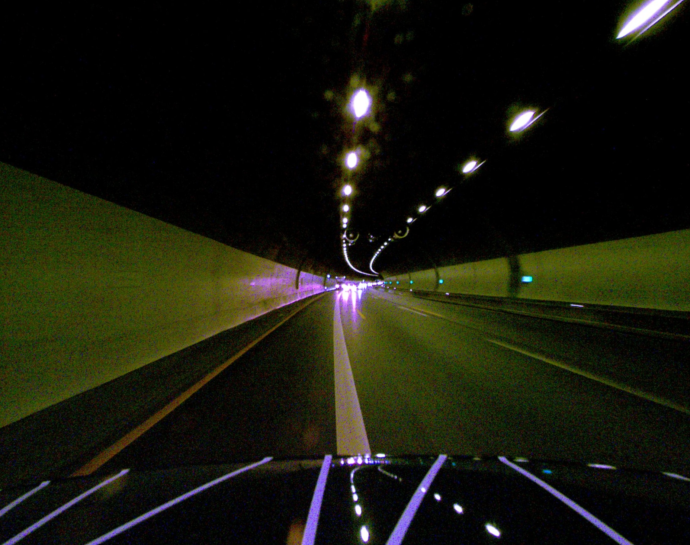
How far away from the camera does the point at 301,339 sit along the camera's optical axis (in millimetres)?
10124

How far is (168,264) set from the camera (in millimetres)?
7925

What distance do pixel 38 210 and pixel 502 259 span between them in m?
27.0

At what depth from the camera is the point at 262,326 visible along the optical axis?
13.0m

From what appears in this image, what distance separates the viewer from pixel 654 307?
1401 centimetres

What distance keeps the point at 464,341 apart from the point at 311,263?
3259 centimetres

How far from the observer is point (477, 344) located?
921 centimetres

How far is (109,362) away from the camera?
553 cm

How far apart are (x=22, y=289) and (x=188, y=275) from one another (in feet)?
16.2

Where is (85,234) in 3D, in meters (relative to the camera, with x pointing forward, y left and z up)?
(5.13, 4.06, 0.59)

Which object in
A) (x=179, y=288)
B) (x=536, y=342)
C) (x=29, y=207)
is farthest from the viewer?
(x=536, y=342)

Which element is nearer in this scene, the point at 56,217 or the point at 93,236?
the point at 56,217

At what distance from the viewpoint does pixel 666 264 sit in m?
13.7

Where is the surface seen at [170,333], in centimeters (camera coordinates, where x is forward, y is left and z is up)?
(779, 416, -146)

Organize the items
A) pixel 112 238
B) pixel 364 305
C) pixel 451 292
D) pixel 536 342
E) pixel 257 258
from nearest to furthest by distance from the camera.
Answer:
pixel 112 238 → pixel 536 342 → pixel 257 258 → pixel 364 305 → pixel 451 292

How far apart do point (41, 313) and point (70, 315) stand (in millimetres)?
521

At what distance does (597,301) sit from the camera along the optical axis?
667 inches

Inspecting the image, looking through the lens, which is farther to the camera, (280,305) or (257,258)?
(280,305)

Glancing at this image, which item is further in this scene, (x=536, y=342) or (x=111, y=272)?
(x=536, y=342)

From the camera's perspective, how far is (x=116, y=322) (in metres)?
5.96

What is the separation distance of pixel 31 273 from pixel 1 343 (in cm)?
95

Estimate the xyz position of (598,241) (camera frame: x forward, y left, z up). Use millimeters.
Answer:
(16679, -11911, 1392)

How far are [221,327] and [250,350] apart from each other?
3292 mm
